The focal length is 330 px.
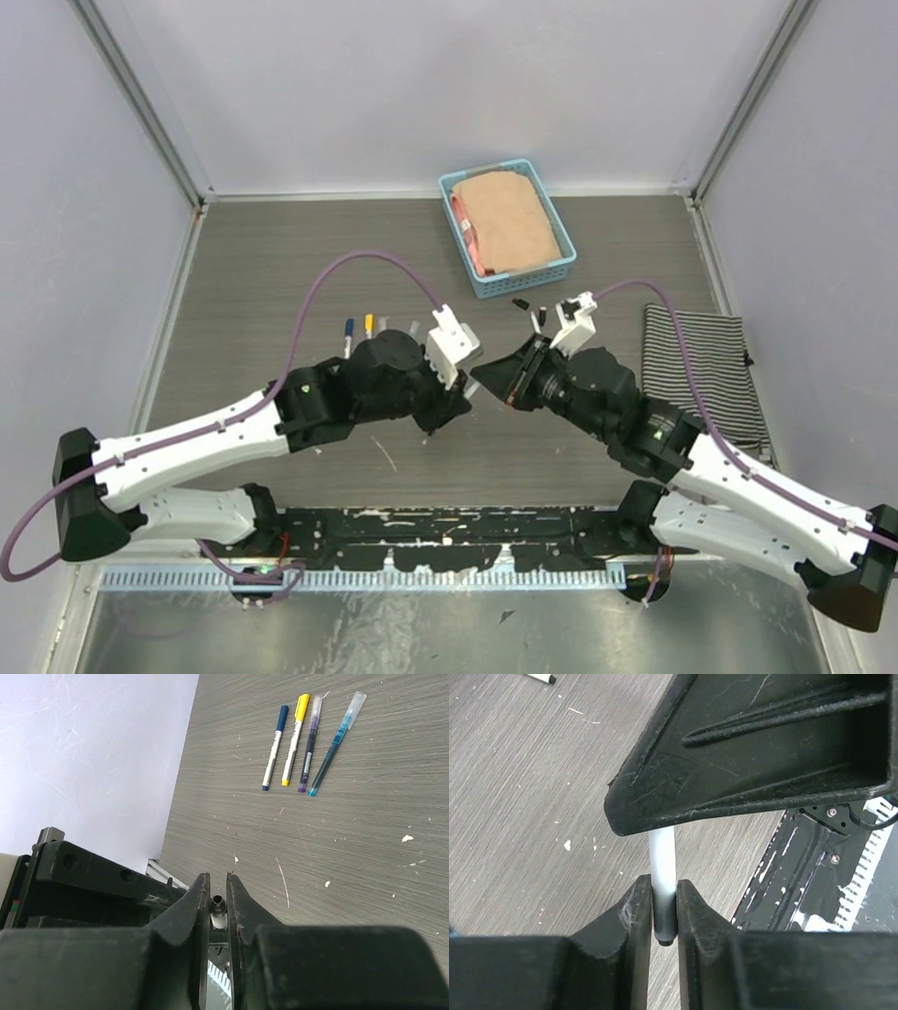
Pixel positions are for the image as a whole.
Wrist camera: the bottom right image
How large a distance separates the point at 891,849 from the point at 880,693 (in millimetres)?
393

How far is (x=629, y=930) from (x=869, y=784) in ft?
0.236

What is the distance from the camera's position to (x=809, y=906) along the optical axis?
370 mm

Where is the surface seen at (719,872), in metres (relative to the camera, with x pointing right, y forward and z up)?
(0.050, 0.363, -0.033)

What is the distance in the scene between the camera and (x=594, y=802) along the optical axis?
35.3 centimetres

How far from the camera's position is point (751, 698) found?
0.086 meters

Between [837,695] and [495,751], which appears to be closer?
[837,695]

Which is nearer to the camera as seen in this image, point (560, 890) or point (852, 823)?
point (560, 890)

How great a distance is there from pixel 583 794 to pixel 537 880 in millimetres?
101

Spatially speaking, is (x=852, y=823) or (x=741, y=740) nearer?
(x=741, y=740)

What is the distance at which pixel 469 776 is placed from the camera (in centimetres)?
33.6

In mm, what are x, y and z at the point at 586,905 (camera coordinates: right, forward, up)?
(-90, 335, -65)

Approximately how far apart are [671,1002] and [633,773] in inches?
11.78

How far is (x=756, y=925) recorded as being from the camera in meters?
0.360

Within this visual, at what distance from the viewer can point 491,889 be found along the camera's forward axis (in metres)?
0.322

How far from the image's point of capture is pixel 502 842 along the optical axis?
33.1 cm

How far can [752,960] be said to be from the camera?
0.036 m
